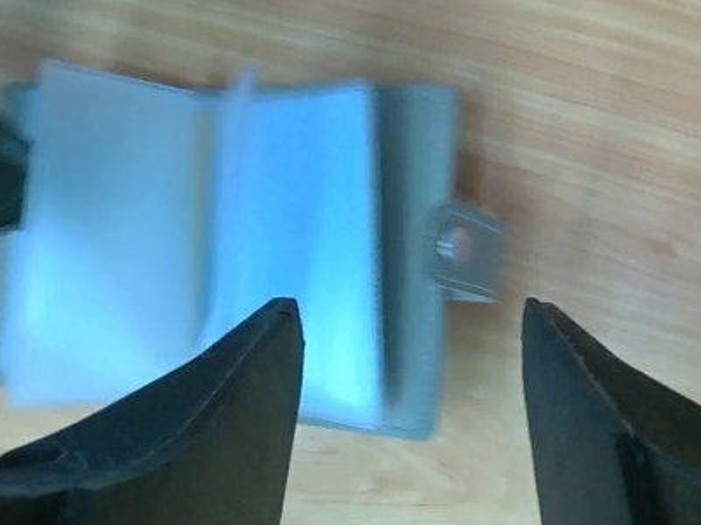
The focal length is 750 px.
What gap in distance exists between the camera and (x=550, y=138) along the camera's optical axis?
23.2 cm

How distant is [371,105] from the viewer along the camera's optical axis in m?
0.203

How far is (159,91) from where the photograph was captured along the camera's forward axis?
0.239m

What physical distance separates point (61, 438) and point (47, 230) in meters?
0.180

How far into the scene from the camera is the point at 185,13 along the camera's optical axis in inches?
9.80

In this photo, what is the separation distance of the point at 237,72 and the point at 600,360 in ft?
0.579

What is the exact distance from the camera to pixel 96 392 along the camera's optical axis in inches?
9.97

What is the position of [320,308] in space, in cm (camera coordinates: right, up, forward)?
(-0.8, -1.3, 21.3)

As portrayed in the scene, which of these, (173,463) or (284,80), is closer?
(173,463)

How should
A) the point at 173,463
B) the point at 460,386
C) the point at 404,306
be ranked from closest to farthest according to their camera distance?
the point at 173,463, the point at 404,306, the point at 460,386

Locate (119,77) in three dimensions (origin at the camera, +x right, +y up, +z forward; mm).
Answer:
(-75, 61, 249)

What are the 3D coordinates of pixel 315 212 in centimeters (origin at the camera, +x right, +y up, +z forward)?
(-0.9, 1.4, 21.5)

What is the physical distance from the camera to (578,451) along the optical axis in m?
0.093

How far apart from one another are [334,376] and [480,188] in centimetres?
7.7

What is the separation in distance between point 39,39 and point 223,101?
73 mm

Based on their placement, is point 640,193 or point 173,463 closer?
point 173,463

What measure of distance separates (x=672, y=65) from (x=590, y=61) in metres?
0.025

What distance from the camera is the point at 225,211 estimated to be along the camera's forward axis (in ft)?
0.781

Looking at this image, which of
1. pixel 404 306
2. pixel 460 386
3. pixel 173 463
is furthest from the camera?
pixel 460 386

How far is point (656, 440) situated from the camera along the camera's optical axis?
0.077 m

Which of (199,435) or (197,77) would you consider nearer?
(199,435)

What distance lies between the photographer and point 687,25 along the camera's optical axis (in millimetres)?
222
